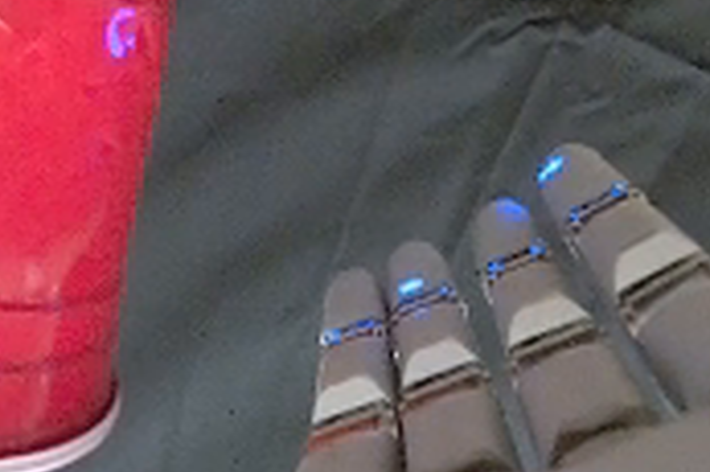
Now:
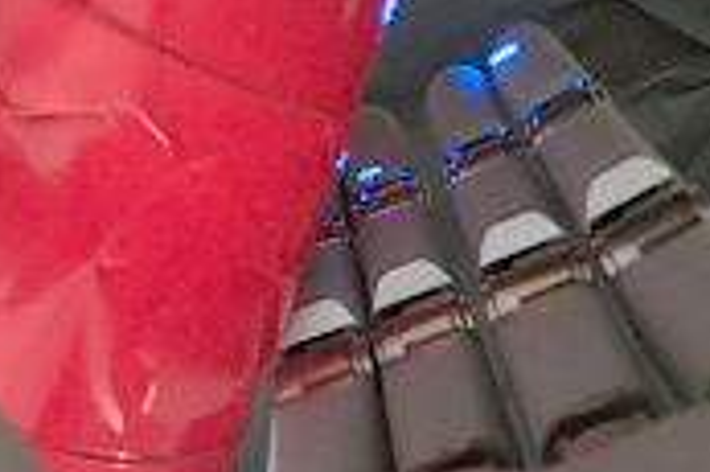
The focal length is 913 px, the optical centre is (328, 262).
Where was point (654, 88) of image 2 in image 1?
[479, 41]
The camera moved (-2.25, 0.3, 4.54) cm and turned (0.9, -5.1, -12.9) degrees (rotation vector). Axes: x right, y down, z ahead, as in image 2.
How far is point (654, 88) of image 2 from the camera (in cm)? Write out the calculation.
Same point in image 1: (479, 41)
Lens distortion: small, but non-square pixels can throw off triangulation
Depth by eye: about 62.7 cm
